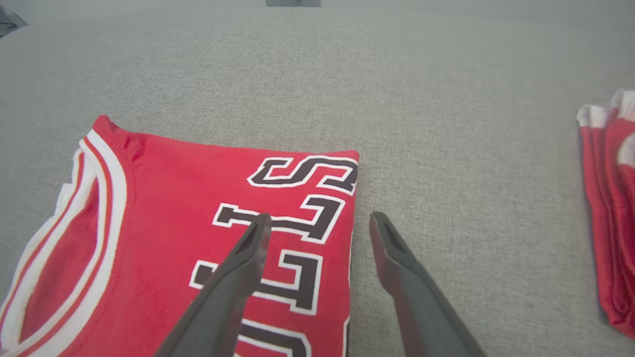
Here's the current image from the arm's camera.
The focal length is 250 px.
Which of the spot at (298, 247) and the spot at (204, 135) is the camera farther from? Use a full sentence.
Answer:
Comparing the spot at (204, 135) and the spot at (298, 247), the more distant object is the spot at (204, 135).
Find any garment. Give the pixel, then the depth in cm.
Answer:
(174, 208), 14 cm
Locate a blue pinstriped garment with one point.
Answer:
I don't see any blue pinstriped garment in this image.
